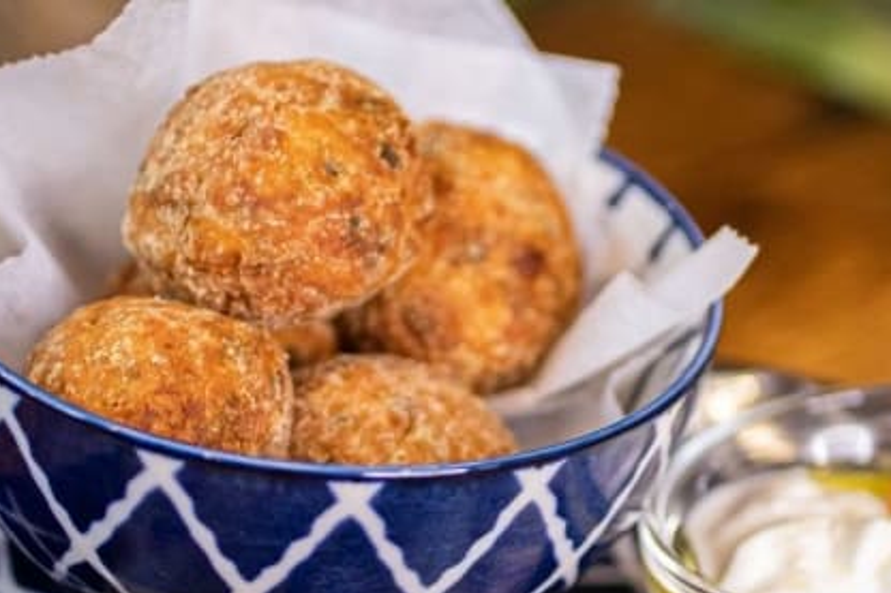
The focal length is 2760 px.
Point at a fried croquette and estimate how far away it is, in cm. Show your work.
Pixel: (277, 193)
Endpoints: (123, 238), (416, 155)
Size in pixels = √((416 - 123)² + (238 - 155)²) = 305 px
Real size ≈ 4.6 cm
Depth = focal length · real size / size in pixels = 2760 · 4.6 / 305 = 41.6 cm
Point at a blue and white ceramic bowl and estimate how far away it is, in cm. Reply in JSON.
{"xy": [281, 508], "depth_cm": 39.6}
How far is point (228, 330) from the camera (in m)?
0.411
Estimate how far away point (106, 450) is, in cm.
39.2
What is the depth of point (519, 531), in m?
0.414
